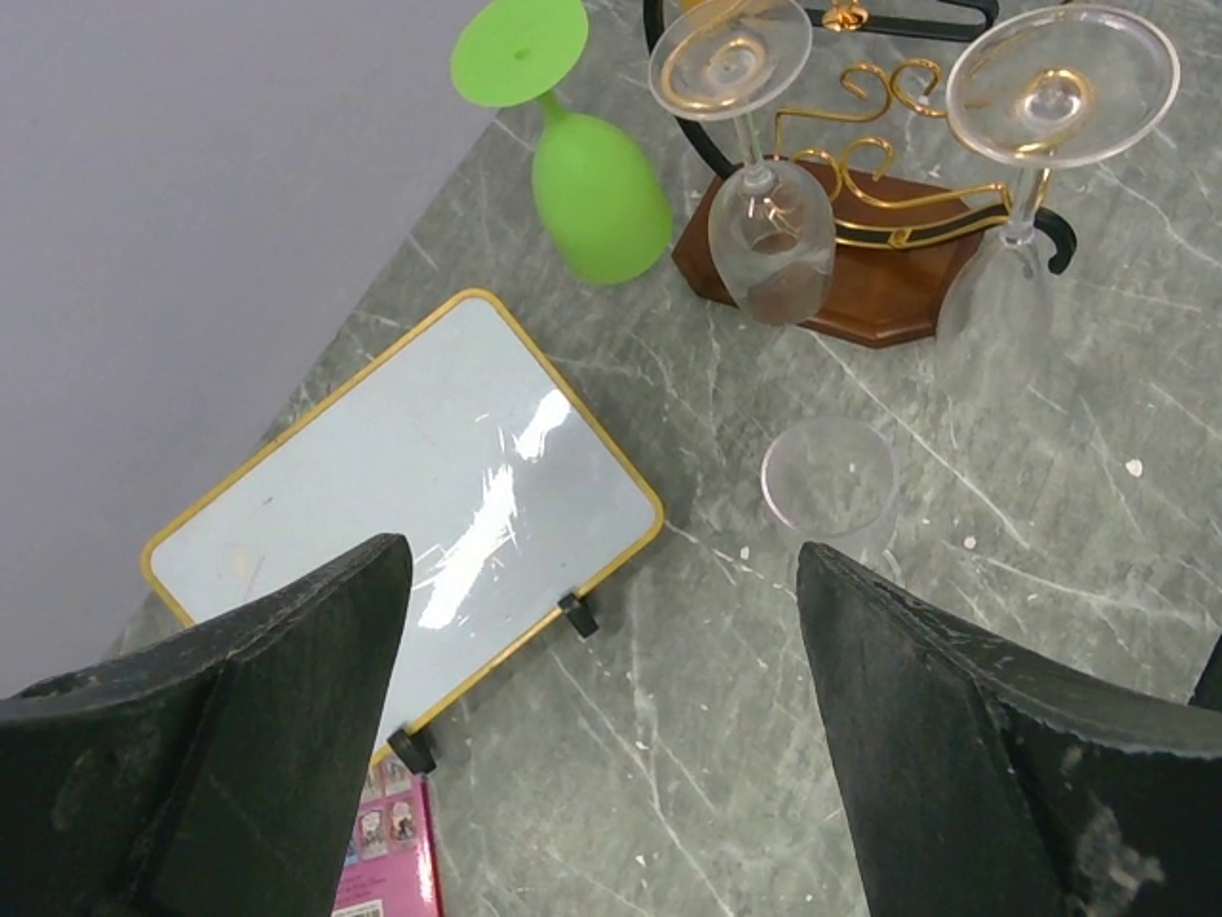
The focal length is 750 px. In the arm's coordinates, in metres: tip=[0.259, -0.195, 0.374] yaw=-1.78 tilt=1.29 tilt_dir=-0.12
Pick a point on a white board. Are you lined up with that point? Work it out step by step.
White board: at (461, 447)
Spot straight below the gripper: (800, 711)
Error right in the image ≈ -0.198 m
Error up in the image ≈ 0.166 m
Image right, in the arm's axes = (cos(yaw), sin(yaw)) = (cos(-1.78), sin(-1.78)) = (-0.208, -0.978)
Image up, in the arm's axes = (-sin(yaw), cos(yaw)) = (0.978, -0.208)
Move = error right * image right + error up * image up = -0.198 * (-0.208, -0.978) + 0.166 * (0.978, -0.208) = (0.204, 0.159) m
Goal = tip + move = (0.259, -0.195) + (0.204, 0.159) = (0.463, -0.036) m
Length of the move = sqrt(0.204^2 + 0.159^2) = 0.259 m
Lined up (within 0.02 m)? 0.259 >= 0.02, so no
